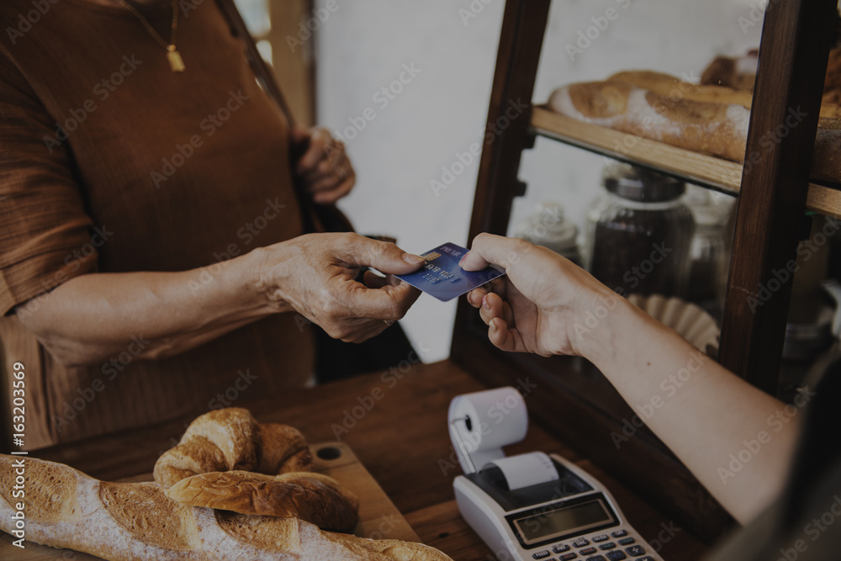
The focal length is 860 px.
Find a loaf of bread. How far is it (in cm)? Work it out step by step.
Location: (658, 115)
Edge pixels: (552, 95), (745, 135)
Size in the image = √((745 − 552)² + (135 − 95)²) = 197 px
Real size ≈ 17.7 cm
Depth = focal length × real size ÷ size in the image = 860 × 17.7 ÷ 197 = 77.3 cm
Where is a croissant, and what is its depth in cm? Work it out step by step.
Location: (234, 447)
Edge pixels: (155, 463), (306, 442)
Size in the image = √((306 − 155)² + (463 − 442)²) = 152 px
Real size ≈ 12.8 cm
Depth = focal length × real size ÷ size in the image = 860 × 12.8 ÷ 152 = 72.4 cm
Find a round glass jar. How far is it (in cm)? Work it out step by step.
Location: (640, 233)
Edge pixels: (626, 164), (650, 293)
Size in the image = √((650 − 626)² + (293 − 164)²) = 131 px
Real size ≈ 14.0 cm
Depth = focal length × real size ÷ size in the image = 860 × 14.0 ÷ 131 = 91.9 cm
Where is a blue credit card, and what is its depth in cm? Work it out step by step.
Location: (448, 273)
Edge pixels: (394, 275), (505, 272)
Size in the image = √((505 − 394)² + (275 − 272)²) = 111 px
Real size ≈ 8.9 cm
Depth = focal length × real size ÷ size in the image = 860 × 8.9 ÷ 111 = 69.0 cm
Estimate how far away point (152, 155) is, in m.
0.866
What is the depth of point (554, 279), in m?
0.668
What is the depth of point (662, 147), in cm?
75.7
